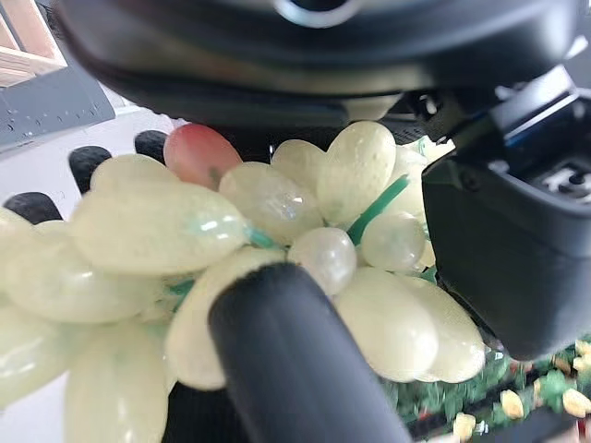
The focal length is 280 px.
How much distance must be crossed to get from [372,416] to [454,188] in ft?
0.15

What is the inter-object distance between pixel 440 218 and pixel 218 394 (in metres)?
0.06

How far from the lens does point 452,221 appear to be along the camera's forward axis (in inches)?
2.56

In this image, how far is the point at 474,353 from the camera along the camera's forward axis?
0.226ft

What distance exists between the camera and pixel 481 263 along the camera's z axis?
0.06 m

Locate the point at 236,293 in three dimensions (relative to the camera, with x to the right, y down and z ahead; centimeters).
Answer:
(-1.4, 1.1, 5.2)

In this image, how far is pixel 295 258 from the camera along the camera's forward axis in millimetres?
67

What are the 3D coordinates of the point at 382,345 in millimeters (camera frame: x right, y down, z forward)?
(17, 27, 65)

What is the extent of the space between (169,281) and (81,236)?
0.02 meters

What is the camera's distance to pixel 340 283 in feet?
0.23

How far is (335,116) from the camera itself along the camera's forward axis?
6.2 centimetres

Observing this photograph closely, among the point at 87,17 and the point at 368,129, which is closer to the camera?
the point at 87,17

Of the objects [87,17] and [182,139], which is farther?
[182,139]

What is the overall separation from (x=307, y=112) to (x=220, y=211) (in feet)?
0.10

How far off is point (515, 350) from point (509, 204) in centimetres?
3.8

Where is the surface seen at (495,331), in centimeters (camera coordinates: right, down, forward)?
(4.4, 2.4, 6.8)

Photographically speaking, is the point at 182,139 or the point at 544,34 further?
the point at 182,139

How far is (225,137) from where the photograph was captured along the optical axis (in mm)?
79

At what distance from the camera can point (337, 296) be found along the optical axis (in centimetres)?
7.1

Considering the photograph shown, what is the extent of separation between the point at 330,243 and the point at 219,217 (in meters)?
0.03

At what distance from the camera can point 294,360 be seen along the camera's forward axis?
0.04m
